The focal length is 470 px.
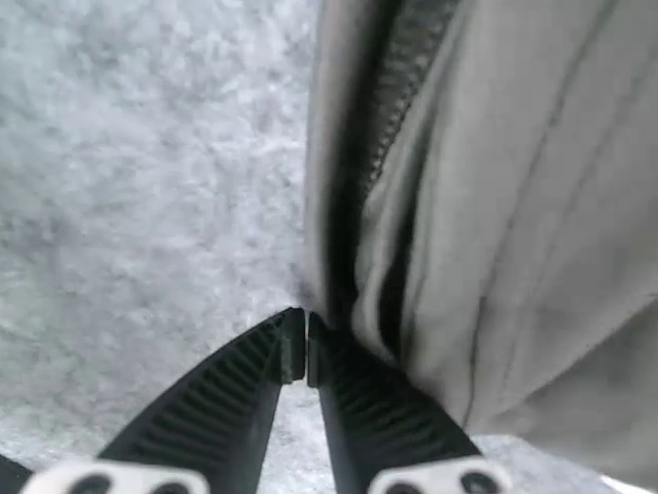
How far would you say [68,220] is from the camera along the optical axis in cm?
11.3

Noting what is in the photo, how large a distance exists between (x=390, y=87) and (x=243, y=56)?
0.086ft

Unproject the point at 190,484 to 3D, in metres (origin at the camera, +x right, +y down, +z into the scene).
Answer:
(-0.020, 0.035, 0.071)

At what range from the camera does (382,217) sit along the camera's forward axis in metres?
0.096

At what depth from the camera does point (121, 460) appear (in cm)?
7.9

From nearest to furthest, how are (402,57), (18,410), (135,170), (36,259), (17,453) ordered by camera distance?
(402,57)
(135,170)
(36,259)
(18,410)
(17,453)

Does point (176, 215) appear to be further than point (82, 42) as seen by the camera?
Yes

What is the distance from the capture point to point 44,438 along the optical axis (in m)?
0.188

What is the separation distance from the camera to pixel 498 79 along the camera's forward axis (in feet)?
0.252

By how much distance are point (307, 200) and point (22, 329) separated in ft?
0.336

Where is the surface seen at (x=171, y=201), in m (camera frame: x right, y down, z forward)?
(-0.035, -0.010, 0.106)

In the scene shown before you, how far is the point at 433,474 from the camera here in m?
0.074

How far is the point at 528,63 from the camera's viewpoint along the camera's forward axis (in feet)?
0.247

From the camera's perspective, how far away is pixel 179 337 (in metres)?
0.138

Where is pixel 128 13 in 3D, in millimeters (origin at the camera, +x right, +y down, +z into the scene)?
(-33, -39, 80)

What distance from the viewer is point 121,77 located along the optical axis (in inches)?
3.46

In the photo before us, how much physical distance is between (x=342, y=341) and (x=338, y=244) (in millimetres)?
26

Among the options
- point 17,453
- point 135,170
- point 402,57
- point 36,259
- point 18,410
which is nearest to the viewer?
point 402,57

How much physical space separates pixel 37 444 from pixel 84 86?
0.541ft

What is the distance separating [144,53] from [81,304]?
7.8 centimetres

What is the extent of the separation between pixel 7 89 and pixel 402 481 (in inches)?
3.94

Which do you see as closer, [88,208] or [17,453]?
[88,208]

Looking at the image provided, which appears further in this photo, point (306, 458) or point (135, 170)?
point (306, 458)
